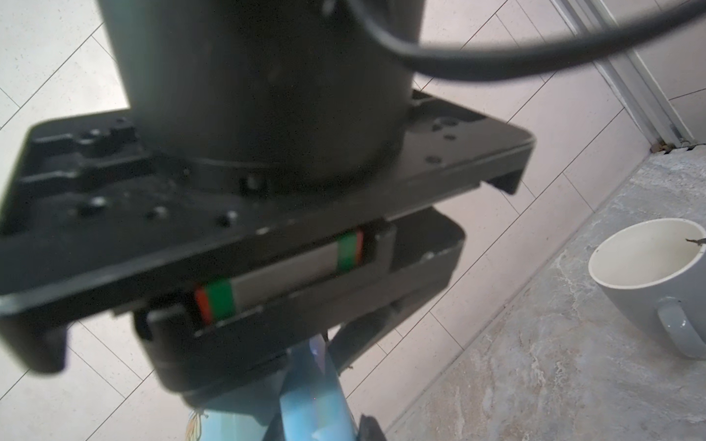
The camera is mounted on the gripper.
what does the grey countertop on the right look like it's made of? marble-patterned stone or laminate
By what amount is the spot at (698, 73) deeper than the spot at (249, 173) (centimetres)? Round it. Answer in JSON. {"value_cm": 49}
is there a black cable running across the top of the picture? yes, a black cable curves across the top toward the right.
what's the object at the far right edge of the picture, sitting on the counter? mug
